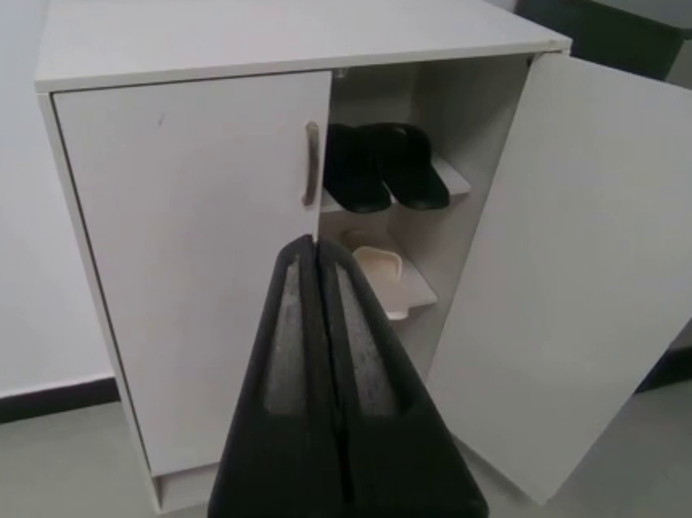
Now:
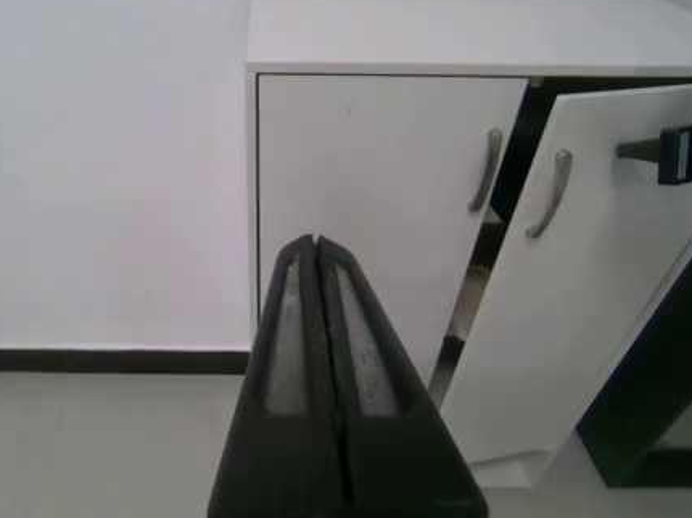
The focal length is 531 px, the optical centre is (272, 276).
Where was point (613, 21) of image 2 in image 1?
[409, 9]
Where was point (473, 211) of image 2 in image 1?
[307, 204]
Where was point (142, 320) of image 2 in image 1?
[3, 366]
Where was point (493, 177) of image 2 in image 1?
[319, 169]
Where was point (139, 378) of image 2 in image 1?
[13, 428]
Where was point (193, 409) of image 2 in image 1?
[78, 448]
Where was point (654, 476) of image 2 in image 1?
hidden
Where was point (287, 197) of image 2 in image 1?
[113, 217]
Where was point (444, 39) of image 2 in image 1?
[248, 37]
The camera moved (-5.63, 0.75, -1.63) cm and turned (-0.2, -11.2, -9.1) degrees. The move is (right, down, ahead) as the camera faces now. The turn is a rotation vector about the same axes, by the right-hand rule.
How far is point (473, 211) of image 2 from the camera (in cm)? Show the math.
Same point in image 1: (307, 204)
Lens distortion: small
Without the rotation = (307, 204) rotated by (0.2, 11.2, 9.1) degrees = (425, 215)
Disparity in x = 425 - 473 = -48 px
Pixels from centre = 425 - 272 = 153 px
Depth = (focal length × move right - pixels from centre × move ahead) / disparity = (531 × (-5.63) - 153 × (-1.63)) / (-48) = (-2989.53 - (-249.39)) / (-48) = -2740.14 / (-48) = 57.1 cm
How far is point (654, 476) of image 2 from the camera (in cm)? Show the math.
Same point in image 1: hidden, so can't triangulate
Depth by eye ≈ 99.4 cm
